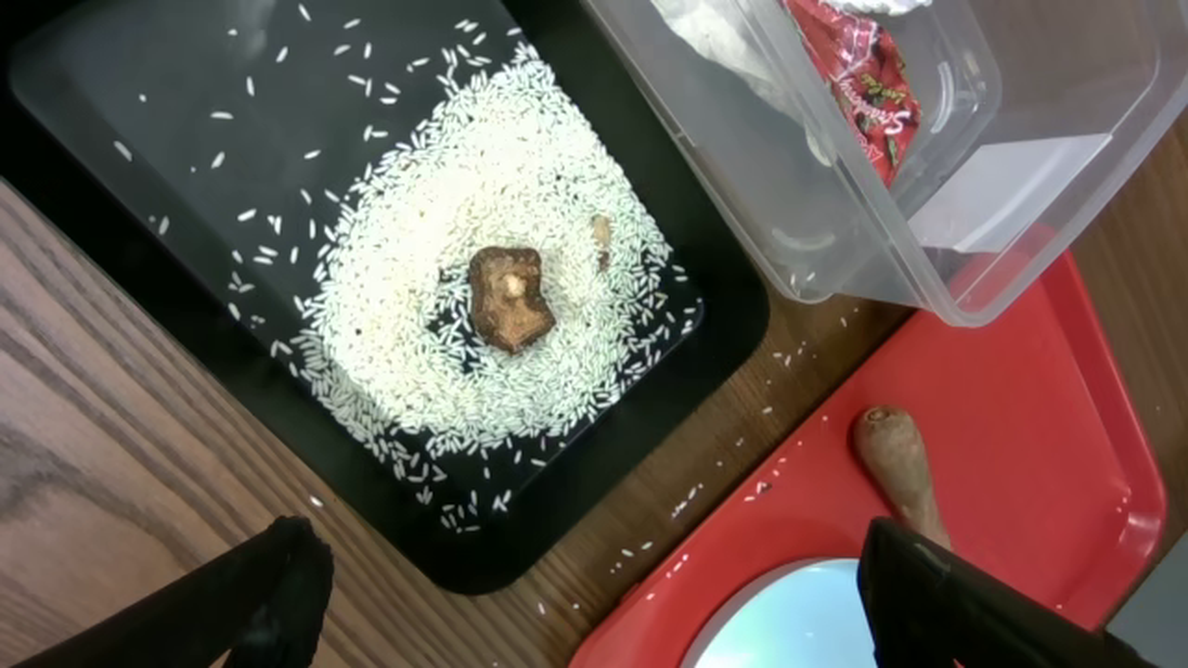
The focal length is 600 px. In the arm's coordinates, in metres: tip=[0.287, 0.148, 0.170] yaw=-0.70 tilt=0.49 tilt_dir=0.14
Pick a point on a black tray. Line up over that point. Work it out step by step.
Black tray: at (472, 563)
Spot straight below the gripper: (456, 373)
Gap right in the picture: about 0.004 m
Gap up in the picture: about -0.081 m
Picture right, in the arm's axes = (cos(yaw), sin(yaw)) = (cos(-0.70), sin(-0.70)) = (0.765, -0.644)
Picture up, in the arm's axes = (-sin(yaw), cos(yaw)) = (0.644, 0.765)
Move = gap right * picture right + gap up * picture up = 0.004 * (0.765, -0.644) + (-0.081) * (0.644, 0.765) = (-0.049, -0.065) m
Target = tip + move = (0.287, 0.148) + (-0.049, -0.065) = (0.238, 0.083) m
Length of the move = sqrt((-0.049)^2 + (-0.065)^2) = 0.081 m
Already lined up (within 0.02 m)? 0.081 >= 0.02, so no
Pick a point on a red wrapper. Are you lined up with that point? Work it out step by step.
Red wrapper: at (851, 47)
Spot straight below the gripper: (456, 373)
Gap right in the picture: about 0.180 m
Gap up in the picture: about 0.151 m
Picture right, in the arm's axes = (cos(yaw), sin(yaw)) = (cos(-0.70), sin(-0.70)) = (0.765, -0.644)
Picture up, in the arm's axes = (-sin(yaw), cos(yaw)) = (0.644, 0.765)
Move = gap right * picture right + gap up * picture up = 0.180 * (0.765, -0.644) + 0.151 * (0.644, 0.765) = (0.235, 0.000) m
Target = tip + move = (0.287, 0.148) + (0.235, 0.000) = (0.522, 0.148) m
Length of the move = sqrt(0.235^2 + 0.000^2) = 0.235 m
Lined up (within 0.02 m)? 0.235 >= 0.02, so no
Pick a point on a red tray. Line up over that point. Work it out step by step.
Red tray: at (1008, 386)
Spot straight below the gripper: (456, 373)
Gap right in the picture: about 0.353 m
Gap up in the picture: about -0.027 m
Picture right, in the arm's axes = (cos(yaw), sin(yaw)) = (cos(-0.70), sin(-0.70)) = (0.765, -0.644)
Picture up, in the arm's axes = (-sin(yaw), cos(yaw)) = (0.644, 0.765)
Move = gap right * picture right + gap up * picture up = 0.353 * (0.765, -0.644) + (-0.027) * (0.644, 0.765) = (0.253, -0.248) m
Target = tip + move = (0.287, 0.148) + (0.253, -0.248) = (0.540, -0.100) m
Length of the move = sqrt(0.253^2 + (-0.248)^2) = 0.354 m
Already lined up (within 0.02 m)? 0.354 >= 0.02, so no
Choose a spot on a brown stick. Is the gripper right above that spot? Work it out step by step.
Brown stick: at (888, 442)
Spot straight below the gripper: (456, 373)
Gap right in the picture: about 0.223 m
Gap up in the picture: about -0.045 m
Picture right, in the arm's axes = (cos(yaw), sin(yaw)) = (cos(-0.70), sin(-0.70)) = (0.765, -0.644)
Picture up, in the arm's axes = (-sin(yaw), cos(yaw)) = (0.644, 0.765)
Move = gap right * picture right + gap up * picture up = 0.223 * (0.765, -0.644) + (-0.045) * (0.644, 0.765) = (0.142, -0.178) m
Target = tip + move = (0.287, 0.148) + (0.142, -0.178) = (0.429, -0.030) m
Length of the move = sqrt(0.142^2 + (-0.178)^2) = 0.228 m
Lined up (within 0.02 m)? 0.228 >= 0.02, so no
